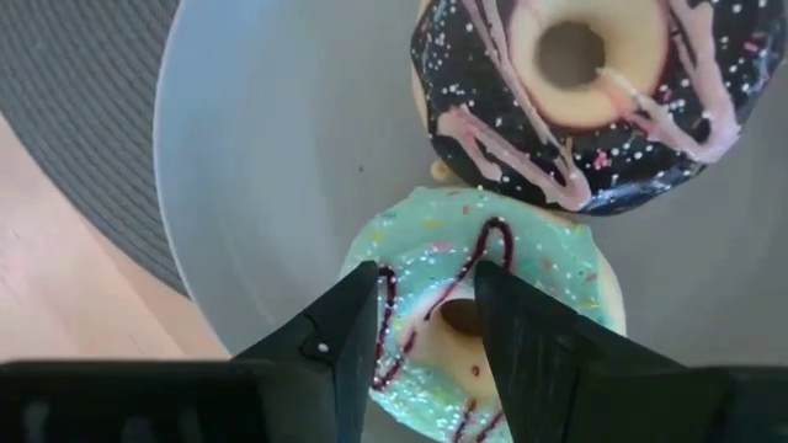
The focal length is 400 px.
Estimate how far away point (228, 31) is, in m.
0.136
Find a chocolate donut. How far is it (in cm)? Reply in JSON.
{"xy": [494, 111], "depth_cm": 9.8}
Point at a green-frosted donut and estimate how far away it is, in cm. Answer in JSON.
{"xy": [550, 255], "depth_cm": 10.0}
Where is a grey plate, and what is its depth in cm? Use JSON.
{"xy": [257, 147], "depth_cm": 14.4}
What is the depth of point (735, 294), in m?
0.115
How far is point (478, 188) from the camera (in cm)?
10.8
